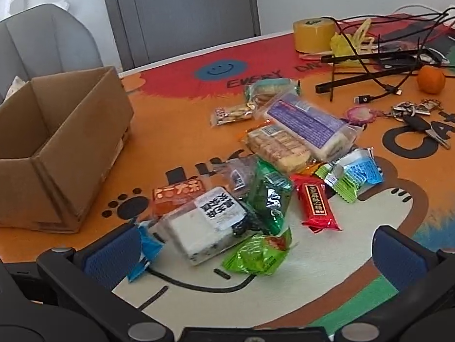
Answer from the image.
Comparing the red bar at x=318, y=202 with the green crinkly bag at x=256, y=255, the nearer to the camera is the green crinkly bag.
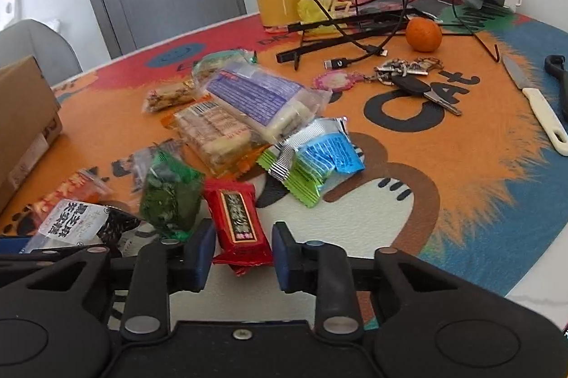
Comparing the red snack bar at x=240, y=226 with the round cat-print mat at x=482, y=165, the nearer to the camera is the red snack bar.
